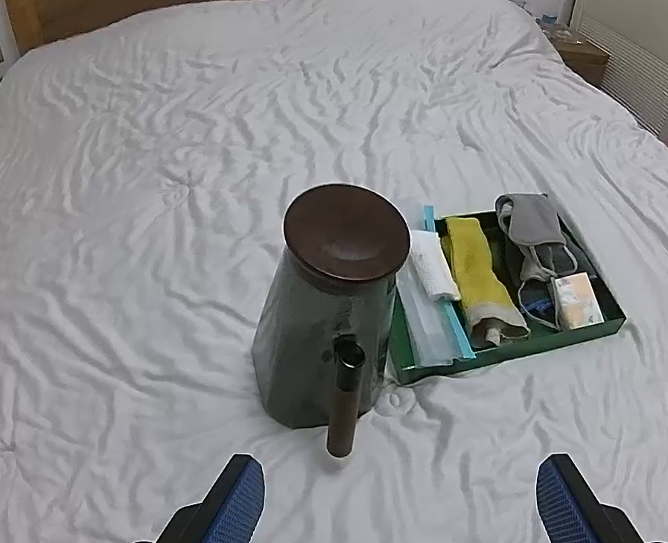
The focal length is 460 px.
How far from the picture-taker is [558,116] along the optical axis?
84.8 centimetres

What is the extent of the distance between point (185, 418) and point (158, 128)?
666 millimetres

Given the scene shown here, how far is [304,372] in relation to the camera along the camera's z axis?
1.232 ft

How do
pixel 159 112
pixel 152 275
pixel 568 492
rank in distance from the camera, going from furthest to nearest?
pixel 159 112 > pixel 152 275 > pixel 568 492

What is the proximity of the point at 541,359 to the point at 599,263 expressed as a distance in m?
0.194

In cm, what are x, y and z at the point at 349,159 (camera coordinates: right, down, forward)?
(2.2, -18.2, 73.4)

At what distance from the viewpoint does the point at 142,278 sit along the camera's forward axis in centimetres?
58.6

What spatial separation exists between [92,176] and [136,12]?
1.072 metres

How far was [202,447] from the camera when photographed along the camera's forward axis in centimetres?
42.5

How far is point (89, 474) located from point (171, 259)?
11.84 inches

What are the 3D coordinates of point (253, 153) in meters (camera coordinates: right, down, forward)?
(-0.141, -0.205, 0.768)

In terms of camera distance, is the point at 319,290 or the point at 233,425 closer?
the point at 319,290

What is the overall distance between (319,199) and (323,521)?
274 millimetres

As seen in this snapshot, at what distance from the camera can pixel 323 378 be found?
37.3 cm

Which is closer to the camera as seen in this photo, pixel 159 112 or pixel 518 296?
pixel 518 296

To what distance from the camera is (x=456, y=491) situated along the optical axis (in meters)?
0.376

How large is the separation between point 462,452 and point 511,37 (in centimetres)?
117.1

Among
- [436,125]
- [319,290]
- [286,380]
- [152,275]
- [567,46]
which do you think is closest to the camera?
[319,290]

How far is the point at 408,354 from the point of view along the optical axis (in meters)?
0.473

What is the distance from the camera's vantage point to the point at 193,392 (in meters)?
0.468

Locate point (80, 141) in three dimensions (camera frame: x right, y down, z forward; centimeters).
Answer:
(-57.4, -30.8, 90.0)

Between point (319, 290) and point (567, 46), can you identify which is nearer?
point (319, 290)

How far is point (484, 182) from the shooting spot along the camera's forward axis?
0.682m
